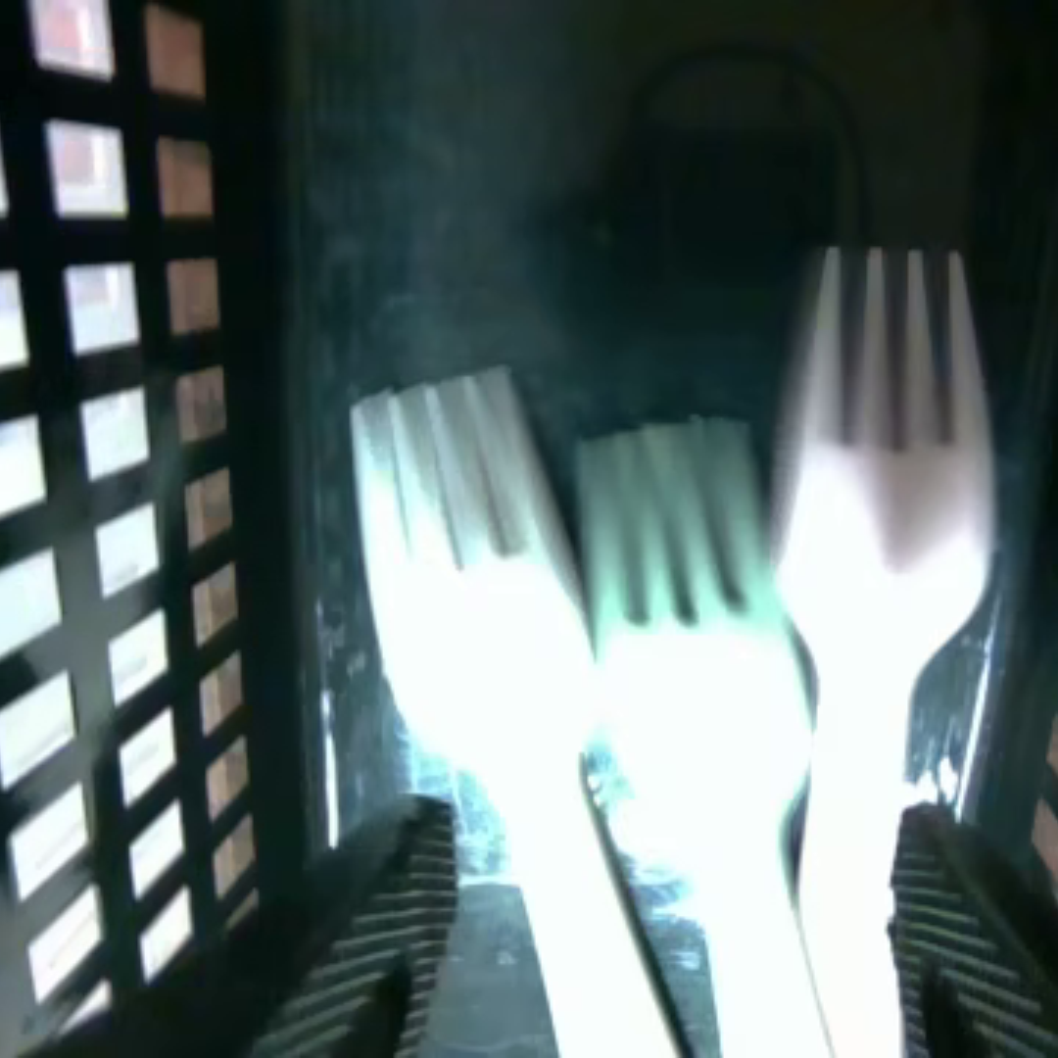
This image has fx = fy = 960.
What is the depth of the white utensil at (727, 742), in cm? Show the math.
Real size ≈ 2.2 cm
Edge pixels: (622, 763), (809, 726)
Apparent size = √((809 − 622)² + (763 − 726)²) = 191 px
Distance = focal length × real size ÷ apparent size = 960 × 2.2 ÷ 191 = 11.1 cm
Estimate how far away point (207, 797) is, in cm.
11.5
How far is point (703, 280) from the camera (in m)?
0.123
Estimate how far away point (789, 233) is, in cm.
12.1
